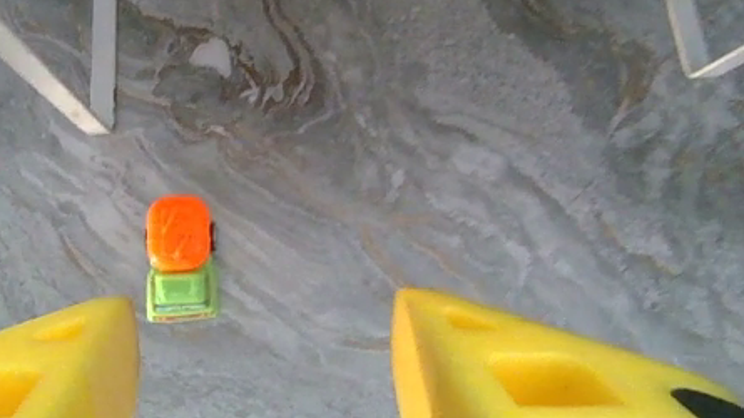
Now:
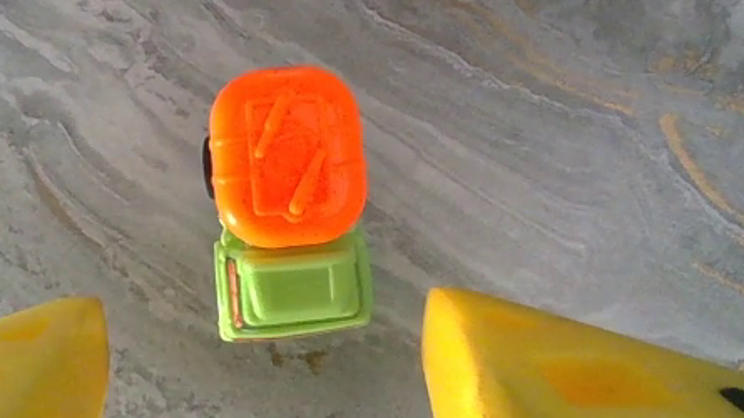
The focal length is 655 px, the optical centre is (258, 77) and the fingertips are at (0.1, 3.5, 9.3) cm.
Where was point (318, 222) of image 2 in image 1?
[187, 259]
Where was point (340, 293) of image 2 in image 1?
[195, 290]
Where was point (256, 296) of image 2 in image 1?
[161, 291]
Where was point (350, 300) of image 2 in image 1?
[200, 294]
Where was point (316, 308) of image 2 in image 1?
[186, 297]
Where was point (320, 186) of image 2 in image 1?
[188, 245]
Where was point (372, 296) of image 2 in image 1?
[217, 300]
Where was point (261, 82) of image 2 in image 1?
[169, 201]
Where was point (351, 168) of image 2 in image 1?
[202, 238]
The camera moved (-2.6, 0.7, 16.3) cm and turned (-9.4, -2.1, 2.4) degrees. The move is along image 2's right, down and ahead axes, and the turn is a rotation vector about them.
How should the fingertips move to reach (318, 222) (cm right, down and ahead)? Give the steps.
In image 1: (187, 259)
Lens distortion: small
Corrected for the turn = (187, 259) rotated by (9.4, 2.1, -2.4) degrees = (218, 149)
Parallax in x = 218 - 318 = -100 px
Pixels from centre = 218 - 258 = -40 px
Depth = (focal length · move right - pixels from centre · move ahead) / parallax = (655 · (-2.6) - (-40) · 16.3) / (-100) = (-1703 - (-652)) / (-100) = -1051 / (-100) = 10.5 cm
Right of the camera = (x - centre x) · depth / focal length = (318 - 258) · 10.5 / 655 = 1.0 cm
Down from the camera = (y - centre y) · depth / focal length = (222 - 77) · 10.5 / 655 = 2.3 cm
From the fingertips = (right, down, depth) - fingertips = (1.0, 2.3, 10.5) - (0.1, 3.5, 9.3) = (0.9, -1.2, 1.2) cm
If I closed now, would that point be between the fingertips? no
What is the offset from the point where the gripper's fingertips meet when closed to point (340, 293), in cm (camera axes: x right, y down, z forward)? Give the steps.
In image 1: (195, 290)
Lens distortion: small
Corrected for the turn = (195, 290) rotated by (9.4, 2.1, -2.4) degrees = (228, 178)
Parallax in y = 178 - 293 = -115 px
Pixels from centre = 178 - 77 = 101 px
Depth = (focal length · move down - pixels from centre · move ahead) / parallax = (655 · 0.7 - 101 · 16.3) / (-115) = (458.5 - 1646.3) / (-115) = -1187.8 / (-115) = 10.3 cm
Right of the camera = (x - centre x) · depth / focal length = (340 - 258) · 10.3 / 655 = 1.3 cm
Down from the camera = (y - centre y) · depth / focal length = (293 - 77) · 10.3 / 655 = 3.4 cm
From the fingertips = (right, down, depth) - fingertips = (1.3, 3.4, 10.3) - (0.1, 3.5, 9.3) = (1.2, -0.1, 1.0) cm
If I closed now, would that point be between the fingertips? maybe
